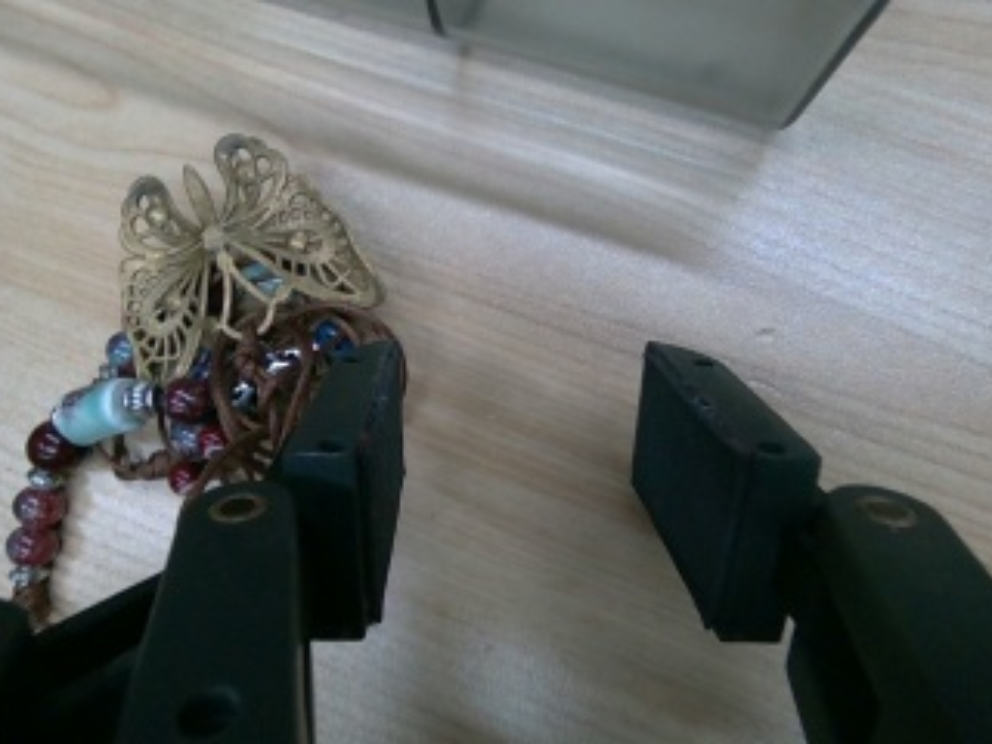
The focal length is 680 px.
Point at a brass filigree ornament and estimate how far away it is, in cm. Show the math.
Pixel: (265, 252)
Edges: (122, 285), (328, 209)
Size in pixels = √((328 - 122)² + (285 - 209)²) = 220 px
Physical size ≈ 4.0 cm
Distance = focal length × physical size / size in pixels = 680 × 4.0 / 220 = 12.4 cm
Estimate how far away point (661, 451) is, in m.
0.089
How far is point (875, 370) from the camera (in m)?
0.113
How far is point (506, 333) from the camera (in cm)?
12.1
